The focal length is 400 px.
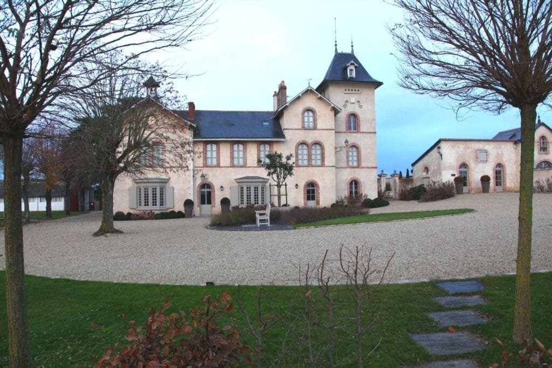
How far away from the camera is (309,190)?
2991cm

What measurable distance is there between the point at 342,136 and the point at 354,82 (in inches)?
173

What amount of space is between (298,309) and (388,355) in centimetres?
154

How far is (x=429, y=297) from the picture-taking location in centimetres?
578

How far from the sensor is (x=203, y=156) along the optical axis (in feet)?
94.7

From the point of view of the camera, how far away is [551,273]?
664cm

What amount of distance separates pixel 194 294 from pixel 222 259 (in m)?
3.77

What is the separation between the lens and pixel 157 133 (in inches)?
676

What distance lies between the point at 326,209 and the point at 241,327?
1687 cm

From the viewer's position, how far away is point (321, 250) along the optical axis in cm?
1056

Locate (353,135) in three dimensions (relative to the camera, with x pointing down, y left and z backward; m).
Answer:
(-3.79, -6.04, -31.56)

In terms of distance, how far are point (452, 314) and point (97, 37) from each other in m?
5.02

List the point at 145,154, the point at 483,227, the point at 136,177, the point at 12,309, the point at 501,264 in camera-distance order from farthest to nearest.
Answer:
1. the point at 136,177
2. the point at 145,154
3. the point at 483,227
4. the point at 501,264
5. the point at 12,309

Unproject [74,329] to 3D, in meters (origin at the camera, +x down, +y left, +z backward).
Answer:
(1.72, 2.38, -4.77)

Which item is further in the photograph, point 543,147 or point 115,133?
point 543,147

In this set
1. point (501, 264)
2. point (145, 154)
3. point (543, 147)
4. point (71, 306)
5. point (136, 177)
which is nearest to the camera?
point (71, 306)

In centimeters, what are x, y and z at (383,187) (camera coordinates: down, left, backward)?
(34, -957, -3600)

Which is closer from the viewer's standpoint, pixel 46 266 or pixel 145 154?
pixel 46 266

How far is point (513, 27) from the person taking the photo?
3.89 metres

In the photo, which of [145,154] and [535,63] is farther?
[145,154]

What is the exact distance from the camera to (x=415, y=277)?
722 cm

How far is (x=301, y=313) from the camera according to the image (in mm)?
4273

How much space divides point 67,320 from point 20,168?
2572 millimetres
